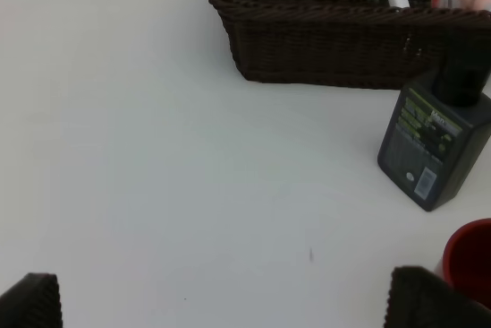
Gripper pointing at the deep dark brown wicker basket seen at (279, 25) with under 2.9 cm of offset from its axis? No.
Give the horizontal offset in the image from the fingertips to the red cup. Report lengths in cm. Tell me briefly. Around 16.0 cm right.
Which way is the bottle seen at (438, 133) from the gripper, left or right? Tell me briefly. Pretty sure it's right.
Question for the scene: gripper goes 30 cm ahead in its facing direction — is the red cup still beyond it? No.
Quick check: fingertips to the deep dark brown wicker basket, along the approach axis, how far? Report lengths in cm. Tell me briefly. Approx. 36.4 cm.
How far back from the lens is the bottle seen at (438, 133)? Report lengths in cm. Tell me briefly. Somewhere near 38.2 cm.
